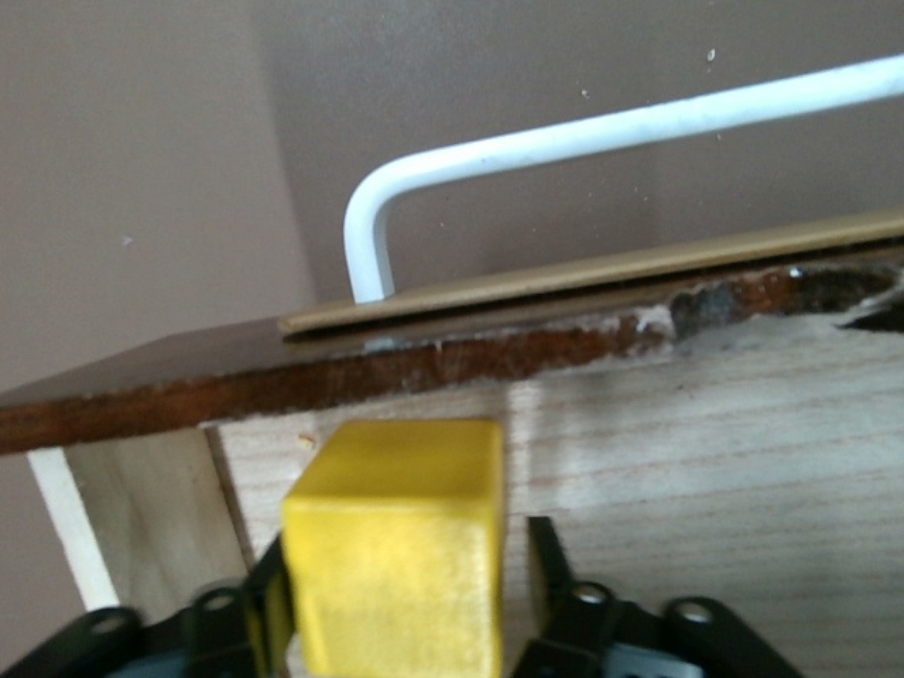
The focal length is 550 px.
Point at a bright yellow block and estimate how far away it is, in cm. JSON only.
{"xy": [393, 514], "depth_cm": 11.9}
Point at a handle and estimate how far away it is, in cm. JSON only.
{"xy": [870, 81], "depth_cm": 10.2}
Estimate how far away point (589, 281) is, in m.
0.109
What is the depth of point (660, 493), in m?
0.163
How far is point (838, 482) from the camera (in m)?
0.157
